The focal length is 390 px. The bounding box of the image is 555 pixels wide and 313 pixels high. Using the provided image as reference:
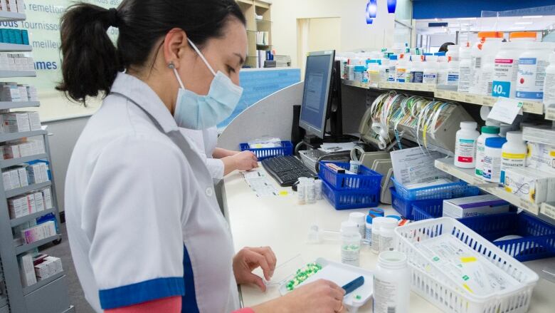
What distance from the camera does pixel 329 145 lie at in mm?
2412

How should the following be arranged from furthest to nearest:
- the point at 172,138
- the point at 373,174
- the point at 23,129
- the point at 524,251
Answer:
the point at 23,129 → the point at 373,174 → the point at 524,251 → the point at 172,138

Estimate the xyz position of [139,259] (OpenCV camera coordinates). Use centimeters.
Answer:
(-22, 16, 62)

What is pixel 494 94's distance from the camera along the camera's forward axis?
110 cm

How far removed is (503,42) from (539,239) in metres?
0.63

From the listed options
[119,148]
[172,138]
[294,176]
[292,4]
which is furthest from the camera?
[292,4]

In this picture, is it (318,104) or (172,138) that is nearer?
(172,138)

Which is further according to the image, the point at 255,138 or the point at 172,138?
the point at 255,138

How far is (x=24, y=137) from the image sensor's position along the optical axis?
272 centimetres

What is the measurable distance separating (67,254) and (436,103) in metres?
3.37

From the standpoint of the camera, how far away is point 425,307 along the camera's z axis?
1.03 m

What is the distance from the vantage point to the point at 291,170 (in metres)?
2.23

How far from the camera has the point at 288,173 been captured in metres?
2.19

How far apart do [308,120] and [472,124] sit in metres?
1.34

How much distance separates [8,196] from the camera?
2.45m

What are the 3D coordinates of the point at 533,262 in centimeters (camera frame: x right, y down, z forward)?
(81, 34, 123)

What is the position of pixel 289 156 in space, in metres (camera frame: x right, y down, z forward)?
(0.08, 0.00, 2.56)

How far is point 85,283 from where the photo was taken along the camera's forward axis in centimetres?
85

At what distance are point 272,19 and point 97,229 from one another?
846 centimetres

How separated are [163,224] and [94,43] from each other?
50cm

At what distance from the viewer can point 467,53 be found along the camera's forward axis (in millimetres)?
1232

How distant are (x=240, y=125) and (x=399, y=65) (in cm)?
138
